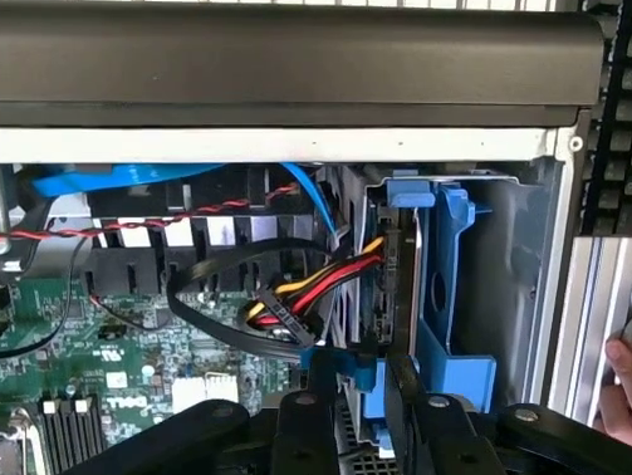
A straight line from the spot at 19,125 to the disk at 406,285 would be 146 mm long.
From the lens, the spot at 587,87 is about 161 mm away.
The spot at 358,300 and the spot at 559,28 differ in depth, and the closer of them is the spot at 559,28.
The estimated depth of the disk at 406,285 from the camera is 197 mm.
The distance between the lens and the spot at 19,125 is 152 mm.
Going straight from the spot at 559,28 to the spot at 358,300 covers 129 mm.
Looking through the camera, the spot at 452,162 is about 172 mm away.
